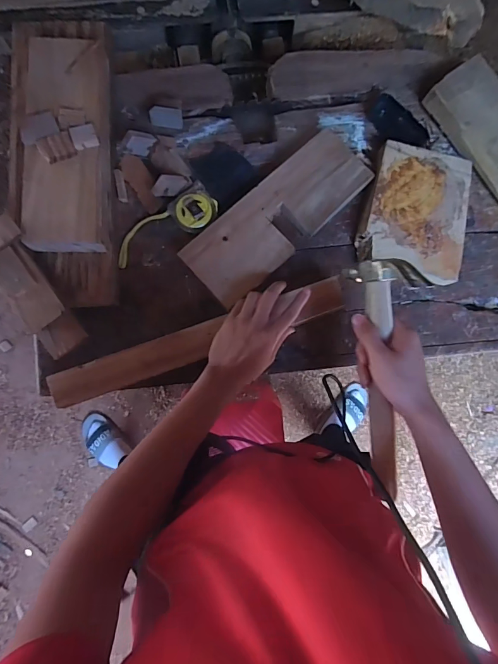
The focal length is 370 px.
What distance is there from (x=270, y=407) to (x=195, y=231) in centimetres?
57.1

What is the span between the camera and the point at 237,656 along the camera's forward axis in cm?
24.2

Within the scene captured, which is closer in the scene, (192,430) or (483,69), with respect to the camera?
(192,430)

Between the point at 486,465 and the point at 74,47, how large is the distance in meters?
1.787

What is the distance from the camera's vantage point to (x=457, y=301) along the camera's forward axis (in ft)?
2.073

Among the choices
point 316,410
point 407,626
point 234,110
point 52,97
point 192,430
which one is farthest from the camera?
point 316,410

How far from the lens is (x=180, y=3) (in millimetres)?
769

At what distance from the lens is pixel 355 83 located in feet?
2.222

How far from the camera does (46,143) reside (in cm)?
50.8

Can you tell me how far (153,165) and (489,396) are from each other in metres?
1.524

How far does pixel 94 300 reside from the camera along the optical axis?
1.769 feet

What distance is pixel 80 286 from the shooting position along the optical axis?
53.4cm

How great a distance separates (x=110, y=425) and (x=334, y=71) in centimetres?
125.2

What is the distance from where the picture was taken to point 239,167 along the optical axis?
0.623 m

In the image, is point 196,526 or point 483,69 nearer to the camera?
point 196,526

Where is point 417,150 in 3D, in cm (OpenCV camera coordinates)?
(28.0, -30.2, 61.8)

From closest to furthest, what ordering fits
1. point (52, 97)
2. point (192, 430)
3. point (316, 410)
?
point (192, 430), point (52, 97), point (316, 410)

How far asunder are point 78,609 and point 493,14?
8.325 ft

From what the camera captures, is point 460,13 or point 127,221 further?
point 460,13

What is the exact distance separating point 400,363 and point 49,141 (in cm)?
54.4

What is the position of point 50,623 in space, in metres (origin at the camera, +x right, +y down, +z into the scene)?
(-0.150, 0.220, 0.280)

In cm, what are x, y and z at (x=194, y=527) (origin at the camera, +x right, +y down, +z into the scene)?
(-5.4, 19.4, 37.1)

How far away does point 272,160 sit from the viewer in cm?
64.0
